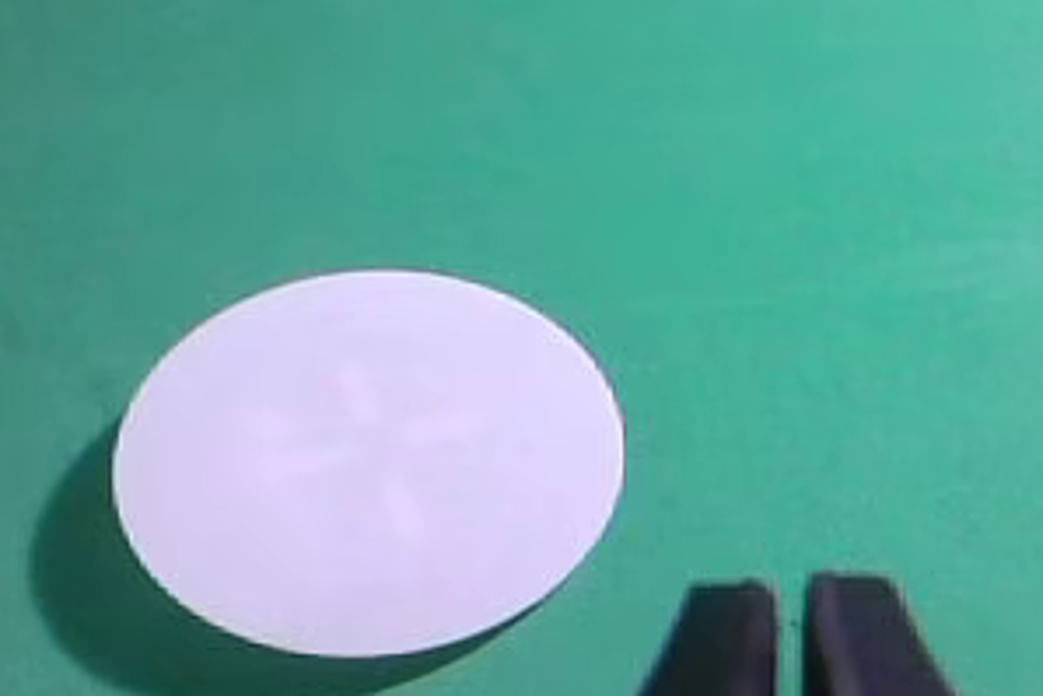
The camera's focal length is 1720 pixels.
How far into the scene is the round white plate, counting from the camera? 0.410m
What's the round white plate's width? 0.117m
